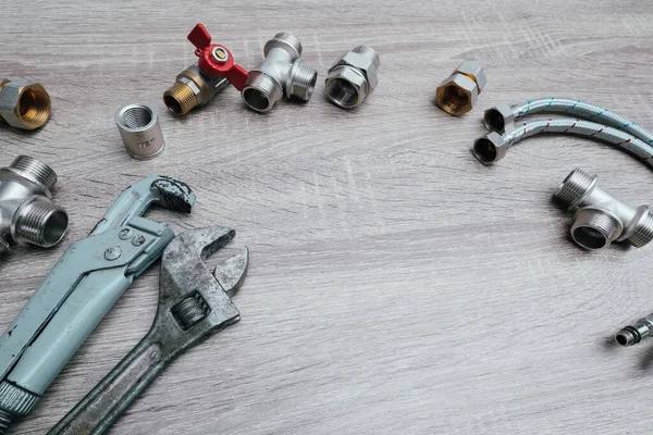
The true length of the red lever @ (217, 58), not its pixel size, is 4.5 centimetres.
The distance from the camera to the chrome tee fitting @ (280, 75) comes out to 48.4 centimetres.
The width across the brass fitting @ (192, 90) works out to 2.2 centimetres.
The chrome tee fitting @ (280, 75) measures 4.9 centimetres across.
